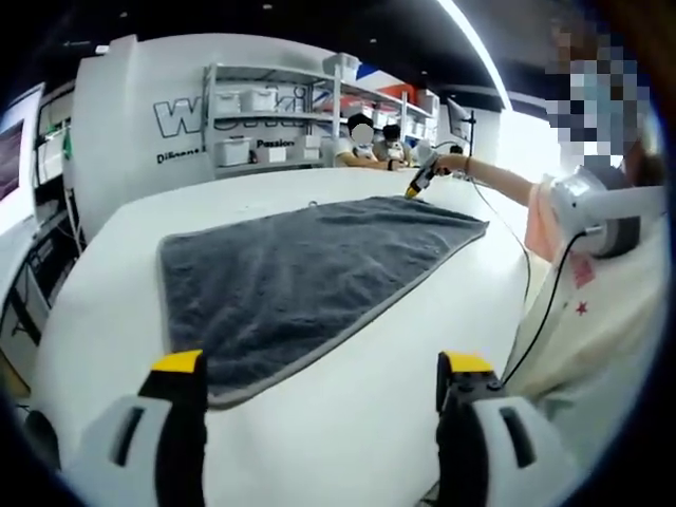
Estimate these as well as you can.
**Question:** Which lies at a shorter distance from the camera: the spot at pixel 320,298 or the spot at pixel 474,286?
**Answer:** the spot at pixel 320,298

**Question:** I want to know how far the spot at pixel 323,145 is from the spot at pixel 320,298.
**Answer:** 77.7 inches

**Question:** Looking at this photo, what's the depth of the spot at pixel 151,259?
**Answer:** 11.6 inches

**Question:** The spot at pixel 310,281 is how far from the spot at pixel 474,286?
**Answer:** 9.2 inches

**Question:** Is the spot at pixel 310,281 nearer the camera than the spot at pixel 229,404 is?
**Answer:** no

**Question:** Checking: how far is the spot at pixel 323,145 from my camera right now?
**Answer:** 74.6 inches

